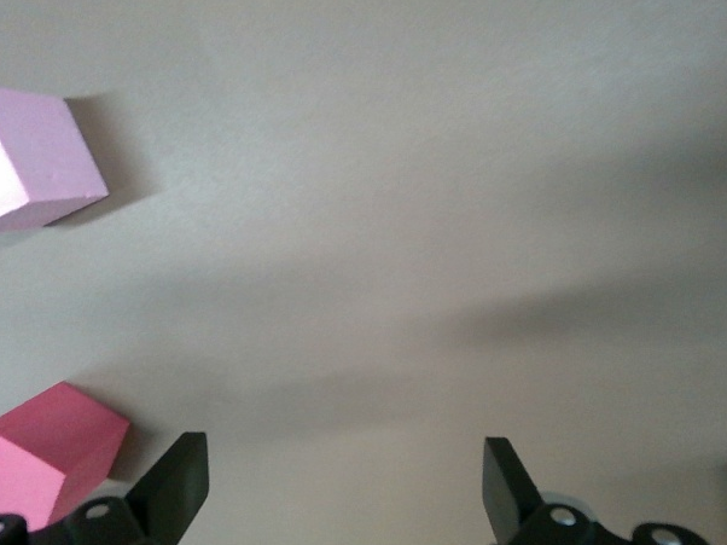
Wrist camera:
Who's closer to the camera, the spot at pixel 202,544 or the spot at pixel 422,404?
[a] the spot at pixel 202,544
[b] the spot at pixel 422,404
[b] the spot at pixel 422,404
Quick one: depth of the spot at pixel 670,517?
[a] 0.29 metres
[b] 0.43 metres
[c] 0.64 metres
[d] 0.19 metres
[a] 0.29 metres
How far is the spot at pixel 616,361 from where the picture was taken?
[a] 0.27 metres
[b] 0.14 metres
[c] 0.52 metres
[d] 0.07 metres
[a] 0.27 metres
